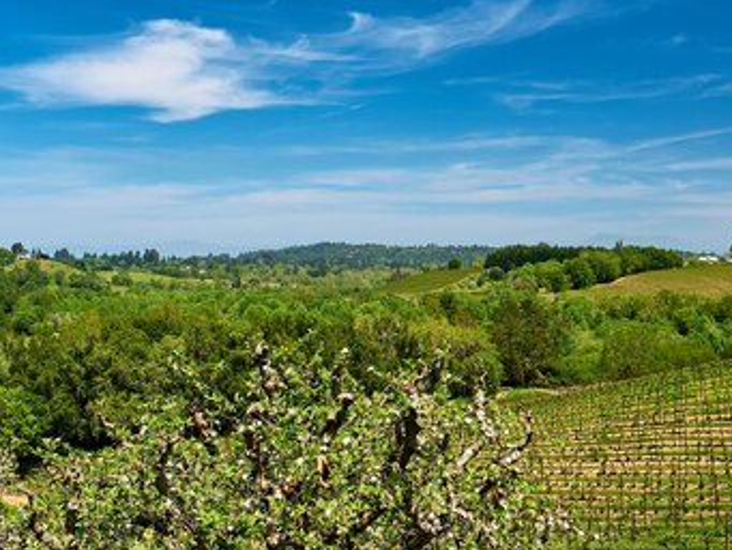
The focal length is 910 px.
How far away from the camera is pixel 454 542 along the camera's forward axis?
1399 cm

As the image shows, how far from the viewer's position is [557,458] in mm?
70598

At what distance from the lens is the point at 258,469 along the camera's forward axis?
14563 mm

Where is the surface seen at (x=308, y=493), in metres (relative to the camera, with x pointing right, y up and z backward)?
(-0.88, -3.38, -14.06)

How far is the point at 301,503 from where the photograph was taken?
45.2 feet

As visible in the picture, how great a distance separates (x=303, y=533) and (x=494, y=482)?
11.2 feet

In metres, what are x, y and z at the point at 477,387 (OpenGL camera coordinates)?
(1.75, -1.77, -14.13)

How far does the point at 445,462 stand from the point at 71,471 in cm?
634

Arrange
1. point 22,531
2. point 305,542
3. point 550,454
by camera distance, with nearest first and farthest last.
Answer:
point 305,542 < point 22,531 < point 550,454

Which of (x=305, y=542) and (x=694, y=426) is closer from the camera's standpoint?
(x=305, y=542)

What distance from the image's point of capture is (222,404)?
599 inches

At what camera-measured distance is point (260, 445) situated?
1453cm

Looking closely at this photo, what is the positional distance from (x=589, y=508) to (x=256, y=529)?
48.1 meters

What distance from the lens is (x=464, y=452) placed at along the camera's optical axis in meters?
14.6

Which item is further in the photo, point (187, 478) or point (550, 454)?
point (550, 454)

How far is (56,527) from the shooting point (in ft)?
49.6

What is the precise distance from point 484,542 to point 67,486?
7.11 m

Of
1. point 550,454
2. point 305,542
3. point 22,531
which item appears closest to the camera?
point 305,542

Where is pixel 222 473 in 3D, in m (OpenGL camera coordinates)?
(-2.23, -3.12, -14.34)

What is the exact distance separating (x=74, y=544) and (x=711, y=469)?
56722 millimetres

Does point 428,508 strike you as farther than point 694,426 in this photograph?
No

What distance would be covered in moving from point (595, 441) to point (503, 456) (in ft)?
215

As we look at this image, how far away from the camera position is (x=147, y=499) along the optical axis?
14.7 meters
